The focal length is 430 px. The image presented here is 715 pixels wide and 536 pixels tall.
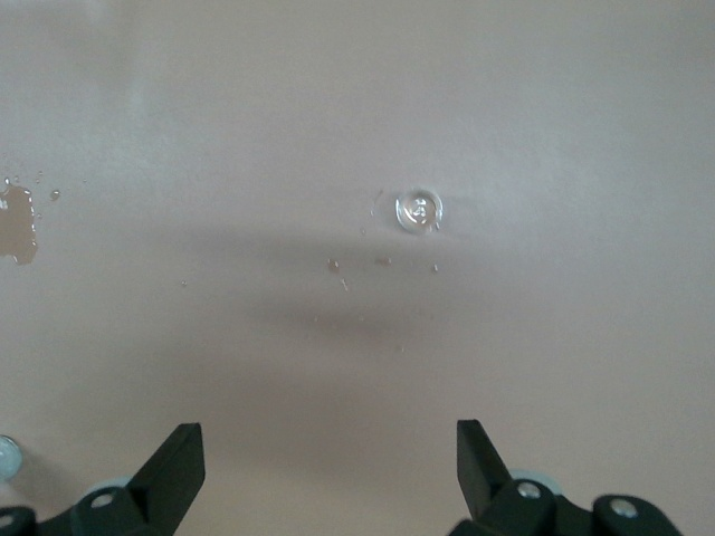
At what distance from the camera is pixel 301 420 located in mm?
600

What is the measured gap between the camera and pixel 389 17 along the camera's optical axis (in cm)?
51.2

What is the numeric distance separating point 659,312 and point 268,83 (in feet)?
1.805

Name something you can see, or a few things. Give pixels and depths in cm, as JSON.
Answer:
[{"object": "cup", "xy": [420, 209], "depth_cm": 53.5}]

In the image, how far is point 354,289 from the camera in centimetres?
56.3

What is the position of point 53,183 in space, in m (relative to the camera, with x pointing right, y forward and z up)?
(-0.446, 0.622, 0.125)

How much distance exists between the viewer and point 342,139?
0.541 metres

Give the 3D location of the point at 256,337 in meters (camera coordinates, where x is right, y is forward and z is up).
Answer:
(-0.143, 0.595, -0.094)

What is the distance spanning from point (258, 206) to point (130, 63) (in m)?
0.262

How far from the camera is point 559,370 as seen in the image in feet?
1.739

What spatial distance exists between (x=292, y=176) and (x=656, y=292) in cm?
46.1

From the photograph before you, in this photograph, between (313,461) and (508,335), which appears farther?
(313,461)

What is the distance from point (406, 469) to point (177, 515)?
0.511 meters

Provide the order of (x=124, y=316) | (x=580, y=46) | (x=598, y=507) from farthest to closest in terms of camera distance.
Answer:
(x=124, y=316), (x=580, y=46), (x=598, y=507)

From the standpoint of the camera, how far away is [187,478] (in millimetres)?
137

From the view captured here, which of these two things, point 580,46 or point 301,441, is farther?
point 301,441

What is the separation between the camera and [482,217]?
524 mm

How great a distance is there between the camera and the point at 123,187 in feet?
1.976
